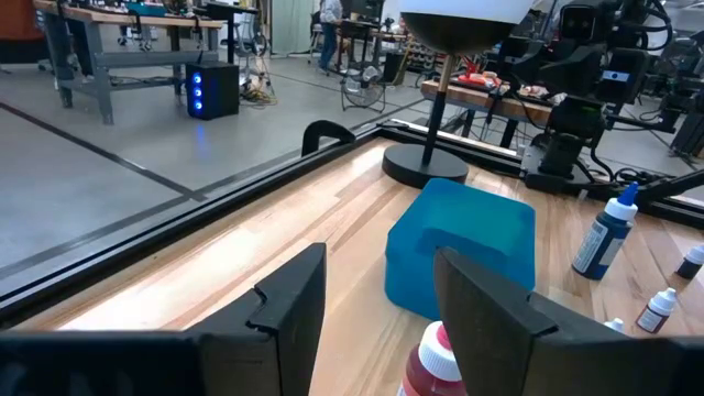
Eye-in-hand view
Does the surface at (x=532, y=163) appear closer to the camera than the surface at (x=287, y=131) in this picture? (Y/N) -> Y
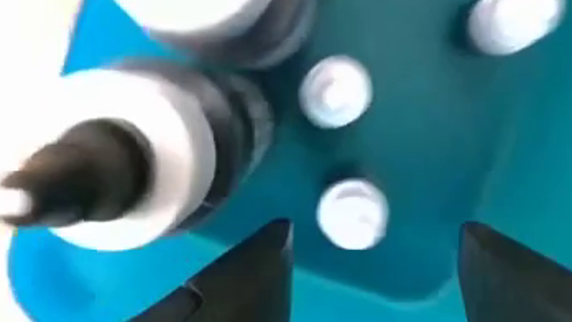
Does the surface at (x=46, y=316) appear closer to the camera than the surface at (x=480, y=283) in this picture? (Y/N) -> N
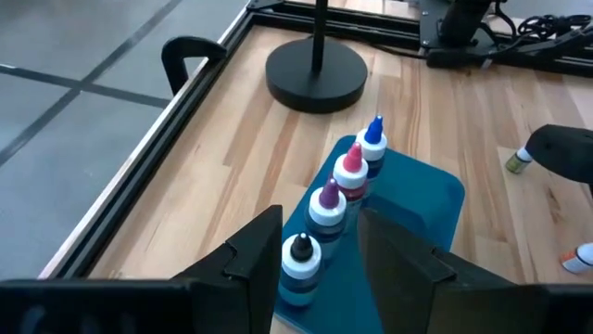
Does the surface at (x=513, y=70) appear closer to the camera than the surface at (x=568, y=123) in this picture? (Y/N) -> N
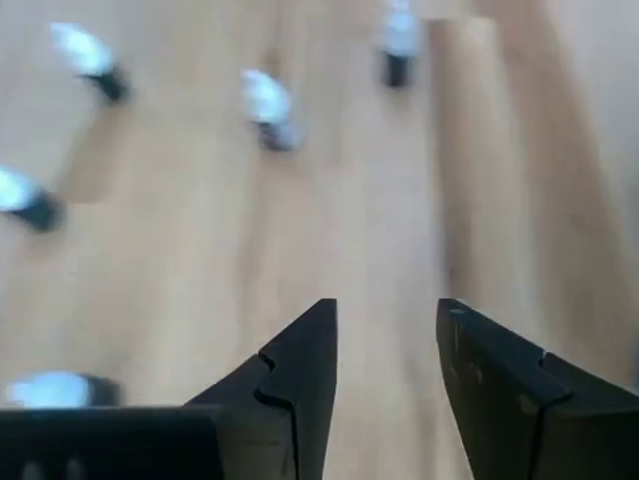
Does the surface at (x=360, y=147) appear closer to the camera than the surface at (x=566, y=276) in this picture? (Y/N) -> N
